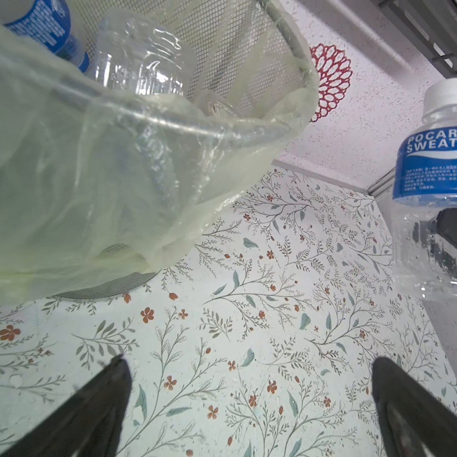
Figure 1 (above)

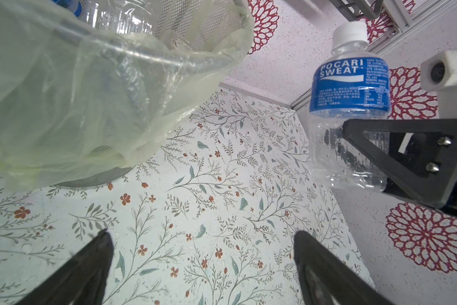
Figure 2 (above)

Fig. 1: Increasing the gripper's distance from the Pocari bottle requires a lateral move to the left.
